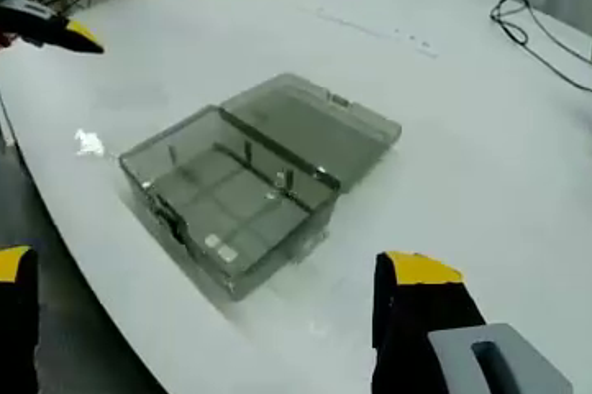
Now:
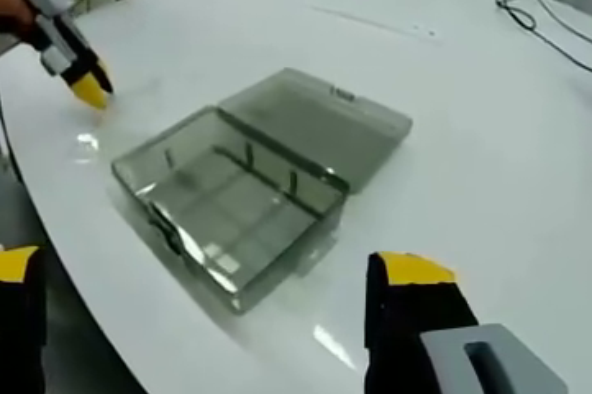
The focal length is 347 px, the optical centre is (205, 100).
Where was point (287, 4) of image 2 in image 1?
[287, 8]
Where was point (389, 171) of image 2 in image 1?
[378, 174]
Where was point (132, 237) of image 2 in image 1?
[136, 226]
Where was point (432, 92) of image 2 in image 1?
[422, 101]
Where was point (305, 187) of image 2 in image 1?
[300, 185]
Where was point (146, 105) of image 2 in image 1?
[149, 102]
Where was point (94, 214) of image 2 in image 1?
[99, 204]
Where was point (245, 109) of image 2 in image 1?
[245, 109]
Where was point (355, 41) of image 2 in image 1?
[350, 48]
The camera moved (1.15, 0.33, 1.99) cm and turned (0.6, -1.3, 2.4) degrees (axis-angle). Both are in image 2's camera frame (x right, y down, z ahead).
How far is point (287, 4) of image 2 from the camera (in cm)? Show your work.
Same point in image 1: (287, 8)
Lens distortion: small
With the camera's turn undone = (287, 8) rotated by (-0.6, 1.3, -2.4) degrees = (291, 8)
Shift in x = 291 - 287 = 4 px, too small to triangulate
Estimated depth ≈ 67.0 cm
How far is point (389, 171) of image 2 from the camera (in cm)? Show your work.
Same point in image 1: (378, 174)
Lens distortion: too large to triangulate
Estimated depth ≈ 28.5 cm
